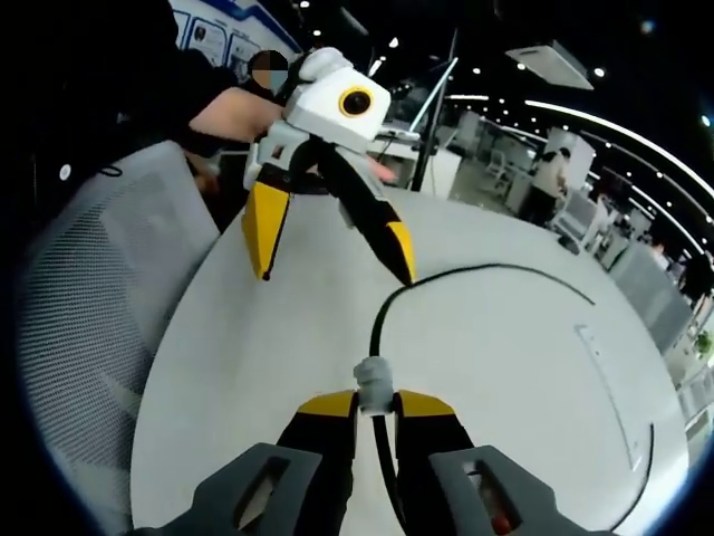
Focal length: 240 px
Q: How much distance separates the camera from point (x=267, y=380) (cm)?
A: 16.6 cm
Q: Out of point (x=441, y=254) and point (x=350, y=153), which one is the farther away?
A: point (x=441, y=254)
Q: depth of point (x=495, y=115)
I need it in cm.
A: 382.5 cm
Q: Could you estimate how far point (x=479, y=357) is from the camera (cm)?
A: 21.7 cm
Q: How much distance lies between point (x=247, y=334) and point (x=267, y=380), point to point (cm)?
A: 5.1 cm
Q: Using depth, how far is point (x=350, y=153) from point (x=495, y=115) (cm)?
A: 589.3 cm
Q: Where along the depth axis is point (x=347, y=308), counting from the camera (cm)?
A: 24.2 cm
